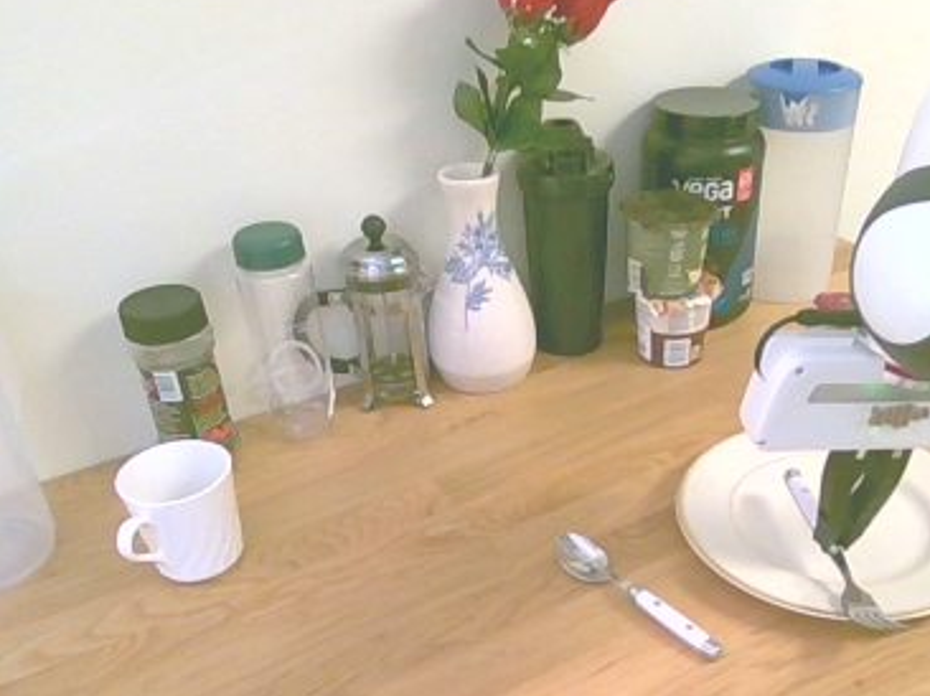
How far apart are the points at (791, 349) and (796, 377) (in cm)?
1.7
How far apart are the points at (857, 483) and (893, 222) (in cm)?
26.0
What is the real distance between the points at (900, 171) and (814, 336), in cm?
10.5
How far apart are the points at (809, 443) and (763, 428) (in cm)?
3.7
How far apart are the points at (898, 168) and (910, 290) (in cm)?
14.8
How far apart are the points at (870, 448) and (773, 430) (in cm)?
7.4
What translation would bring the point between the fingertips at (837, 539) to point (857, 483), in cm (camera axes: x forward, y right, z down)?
-4.8, 0.1, -4.1
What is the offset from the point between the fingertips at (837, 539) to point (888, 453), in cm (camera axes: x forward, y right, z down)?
-6.2, 1.8, -6.1
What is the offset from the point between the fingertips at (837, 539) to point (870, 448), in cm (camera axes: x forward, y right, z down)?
-7.5, 0.1, -6.4
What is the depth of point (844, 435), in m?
0.65
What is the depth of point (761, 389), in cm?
62.4
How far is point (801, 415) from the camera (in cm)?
63.2
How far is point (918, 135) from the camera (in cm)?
54.3
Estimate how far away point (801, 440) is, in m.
0.65
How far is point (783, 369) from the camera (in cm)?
60.8
